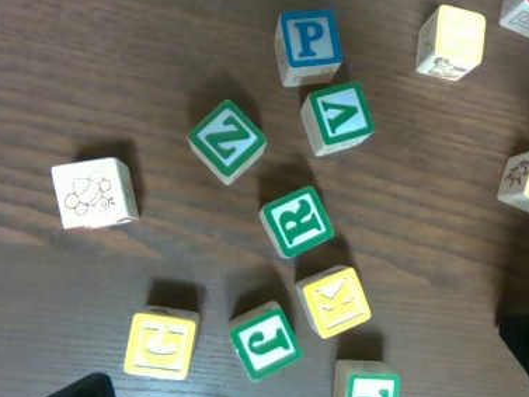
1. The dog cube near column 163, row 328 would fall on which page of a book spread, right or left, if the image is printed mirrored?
right
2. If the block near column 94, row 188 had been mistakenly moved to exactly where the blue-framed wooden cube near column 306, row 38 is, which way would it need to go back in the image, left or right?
left
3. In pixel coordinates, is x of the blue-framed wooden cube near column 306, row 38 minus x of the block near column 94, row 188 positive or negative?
positive
